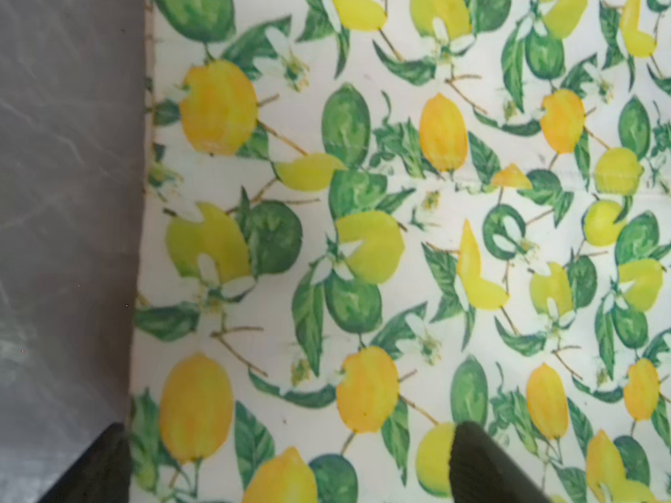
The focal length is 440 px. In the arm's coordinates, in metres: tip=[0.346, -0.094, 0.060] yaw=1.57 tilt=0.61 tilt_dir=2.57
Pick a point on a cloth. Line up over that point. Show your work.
Cloth: at (501, 106)
Spot straight below the gripper: (261, 395)
Error right in the image ≈ 0.089 m
Error up in the image ≈ 0.082 m
Image right, in the arm's axes = (cos(yaw), sin(yaw)) = (cos(1.57), sin(1.57)) = (0.001, 1.000)
Image up, in the arm's axes = (-sin(yaw), cos(yaw)) = (-1.000, 0.001)
Move = error right · image right + error up · image up = 0.089 · (0.001, 1.000) + 0.082 · (-1.000, 0.001) = (-0.082, 0.089) m
Goal = tip + move = (0.346, -0.094) + (-0.082, 0.089) = (0.264, -0.005) m
Length of the move = √((-0.082)² + 0.089²) = 0.121 m
Lined up to begin with (within 0.02 m)? 0.121 ≥ 0.02, so no
